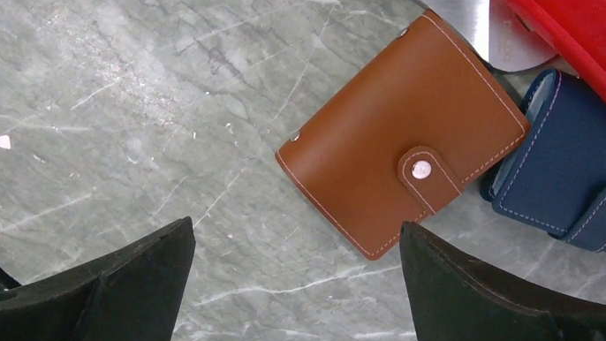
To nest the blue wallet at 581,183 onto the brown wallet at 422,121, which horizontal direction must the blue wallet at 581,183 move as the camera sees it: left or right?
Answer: Left
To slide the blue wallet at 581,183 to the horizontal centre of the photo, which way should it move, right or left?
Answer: Left
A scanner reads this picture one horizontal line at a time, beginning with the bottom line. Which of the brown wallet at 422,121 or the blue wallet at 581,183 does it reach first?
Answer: The blue wallet
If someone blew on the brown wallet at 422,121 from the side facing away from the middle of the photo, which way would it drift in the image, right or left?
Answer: Left
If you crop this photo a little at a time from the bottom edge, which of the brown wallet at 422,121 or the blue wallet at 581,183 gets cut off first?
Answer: The blue wallet
